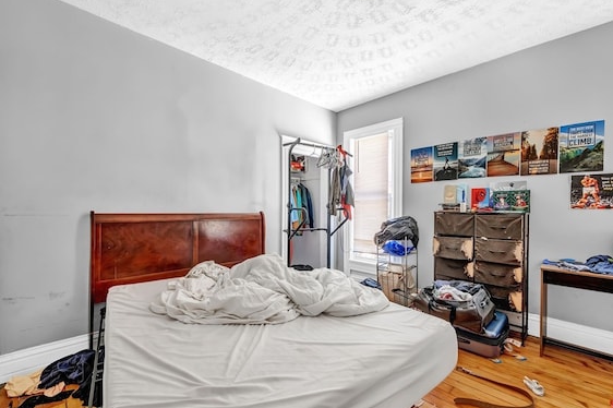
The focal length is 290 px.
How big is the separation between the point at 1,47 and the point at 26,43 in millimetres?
138

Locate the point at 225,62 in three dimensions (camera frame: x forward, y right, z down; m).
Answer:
(2.99, -0.80, -1.40)

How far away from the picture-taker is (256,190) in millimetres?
3343

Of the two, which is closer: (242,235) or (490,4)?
(490,4)

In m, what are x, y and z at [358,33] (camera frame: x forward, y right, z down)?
(2.40, 0.43, -1.39)

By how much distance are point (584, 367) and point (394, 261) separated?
1.86 meters

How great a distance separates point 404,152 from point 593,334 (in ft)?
7.83

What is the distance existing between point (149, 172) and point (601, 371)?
3783 millimetres

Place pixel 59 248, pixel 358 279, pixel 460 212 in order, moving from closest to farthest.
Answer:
1. pixel 59 248
2. pixel 460 212
3. pixel 358 279

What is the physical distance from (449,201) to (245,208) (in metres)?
2.20

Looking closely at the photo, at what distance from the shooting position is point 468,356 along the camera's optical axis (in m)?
2.20

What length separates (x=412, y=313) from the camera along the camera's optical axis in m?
1.56

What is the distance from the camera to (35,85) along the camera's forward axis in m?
2.11

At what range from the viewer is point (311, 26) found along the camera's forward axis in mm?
2341

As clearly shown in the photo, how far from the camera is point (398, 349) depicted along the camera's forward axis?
3.85ft

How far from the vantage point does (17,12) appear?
207cm

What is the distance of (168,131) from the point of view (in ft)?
8.87

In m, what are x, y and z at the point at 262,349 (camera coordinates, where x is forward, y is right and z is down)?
(1.23, -0.18, 0.62)

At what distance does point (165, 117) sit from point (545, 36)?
3351 millimetres

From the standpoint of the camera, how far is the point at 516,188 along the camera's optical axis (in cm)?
257

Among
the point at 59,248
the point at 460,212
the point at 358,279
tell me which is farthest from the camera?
the point at 358,279

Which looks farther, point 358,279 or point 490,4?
point 358,279
